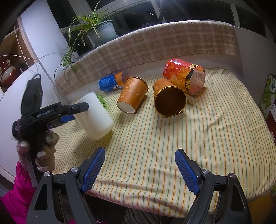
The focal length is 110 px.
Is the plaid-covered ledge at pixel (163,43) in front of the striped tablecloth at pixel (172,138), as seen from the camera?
No
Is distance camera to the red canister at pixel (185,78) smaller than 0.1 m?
No
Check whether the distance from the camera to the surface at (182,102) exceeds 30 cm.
No
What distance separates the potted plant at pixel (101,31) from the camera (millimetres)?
340 mm from the camera.
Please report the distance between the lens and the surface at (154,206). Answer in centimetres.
I'd estimate 11.9 cm.
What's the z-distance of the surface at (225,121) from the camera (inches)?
About 6.1 in.
